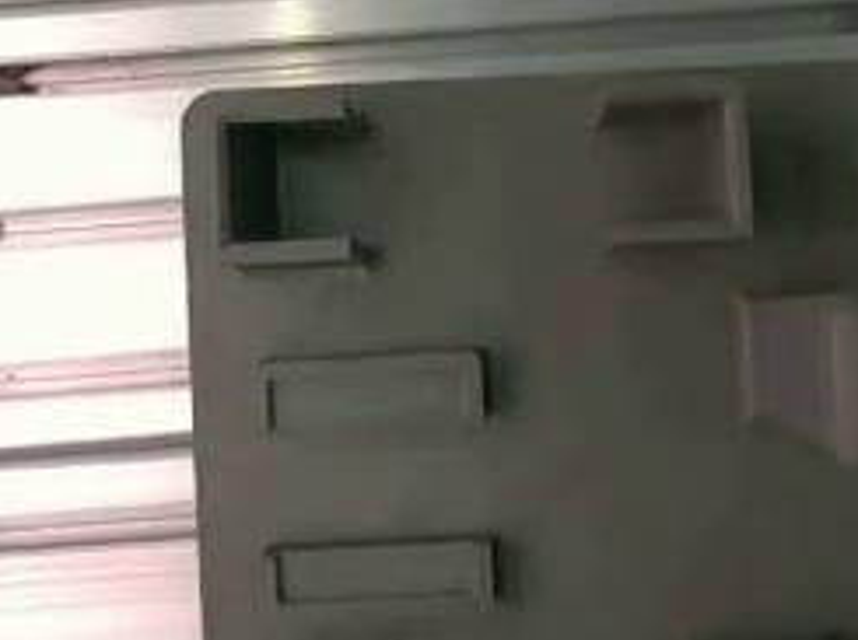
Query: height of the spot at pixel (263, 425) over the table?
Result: 0.02 metres
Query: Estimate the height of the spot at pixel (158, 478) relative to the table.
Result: 0.00 metres
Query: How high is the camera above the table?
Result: 0.37 metres
